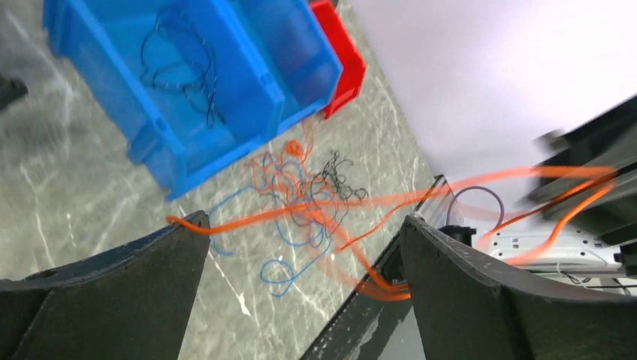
[request] what is distance between the blue bin at (154, 146) and point (423, 325)
Answer in inches. Round it. Number only.
[reply] 12
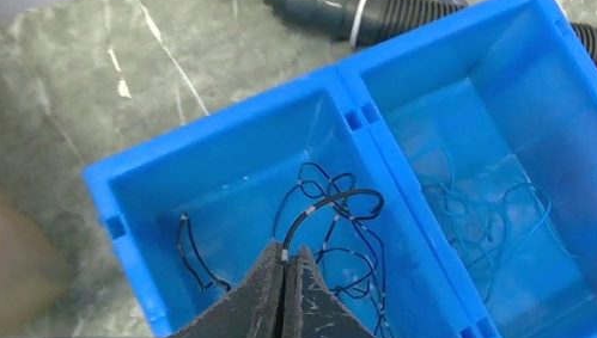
[request] what is distance between the blue bin at (428, 31) and point (293, 104)
Answer in inches. Round it. Number only.
[reply] 4
